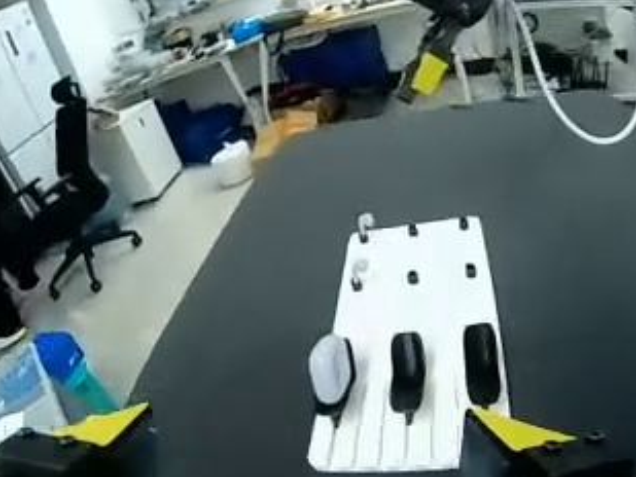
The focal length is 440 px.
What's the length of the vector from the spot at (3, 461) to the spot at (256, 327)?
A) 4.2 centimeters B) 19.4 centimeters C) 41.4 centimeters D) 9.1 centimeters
C
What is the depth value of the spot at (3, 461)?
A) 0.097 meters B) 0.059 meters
B
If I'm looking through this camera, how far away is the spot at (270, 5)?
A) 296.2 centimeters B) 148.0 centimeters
A
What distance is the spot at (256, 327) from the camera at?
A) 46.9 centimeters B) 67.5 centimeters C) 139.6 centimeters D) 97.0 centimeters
A
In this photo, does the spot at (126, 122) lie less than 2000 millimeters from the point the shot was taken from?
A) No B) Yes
A
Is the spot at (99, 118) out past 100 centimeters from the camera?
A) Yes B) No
A
